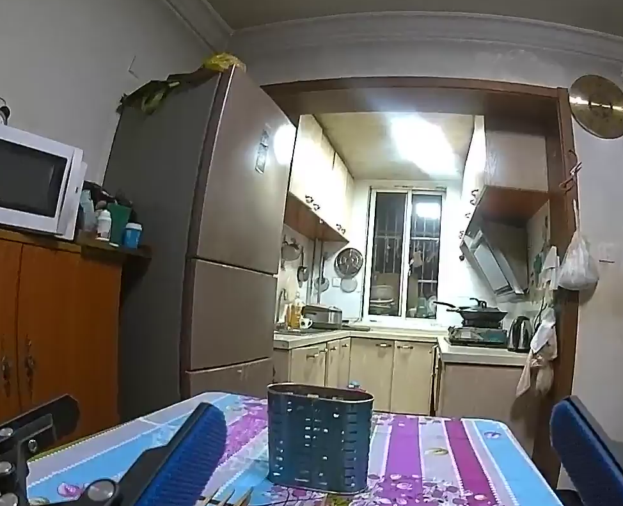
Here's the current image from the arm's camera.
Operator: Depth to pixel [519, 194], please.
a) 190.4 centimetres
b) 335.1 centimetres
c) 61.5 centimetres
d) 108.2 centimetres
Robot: a)
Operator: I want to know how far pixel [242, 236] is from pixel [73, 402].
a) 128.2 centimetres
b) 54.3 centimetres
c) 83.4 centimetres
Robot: a)
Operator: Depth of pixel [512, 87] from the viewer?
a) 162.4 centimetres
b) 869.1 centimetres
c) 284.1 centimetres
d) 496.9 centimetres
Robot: a)
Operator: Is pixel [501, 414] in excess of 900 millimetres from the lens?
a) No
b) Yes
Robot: b)
